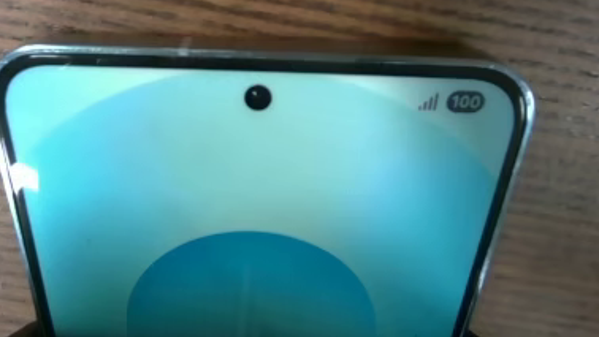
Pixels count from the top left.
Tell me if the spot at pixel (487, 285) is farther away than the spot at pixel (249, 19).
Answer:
Yes.
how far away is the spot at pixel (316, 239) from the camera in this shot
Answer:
7.4 cm.
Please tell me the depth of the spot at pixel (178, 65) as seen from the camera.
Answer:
6.2 cm.
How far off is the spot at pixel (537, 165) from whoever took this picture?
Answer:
8.4 cm.
